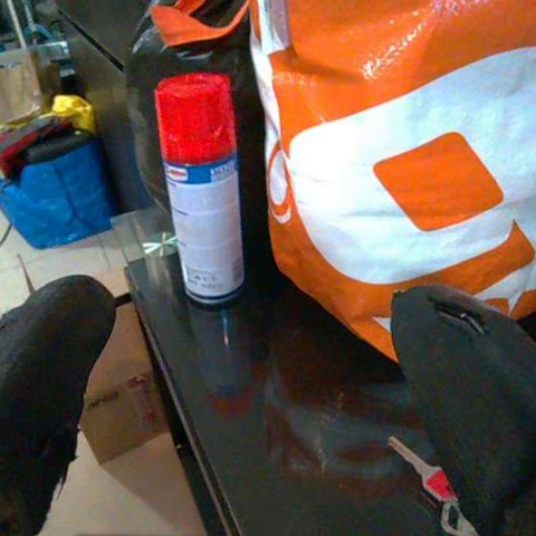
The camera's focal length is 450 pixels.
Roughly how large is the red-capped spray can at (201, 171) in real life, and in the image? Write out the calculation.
Real size ≈ 20.5 cm
Endpoints: (190, 73), (217, 303)
Size in the image = sqrt((217 - 190)^2 + (303 - 73)^2) = 232 px
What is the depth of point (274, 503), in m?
0.295
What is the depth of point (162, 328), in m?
0.431
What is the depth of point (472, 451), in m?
0.071
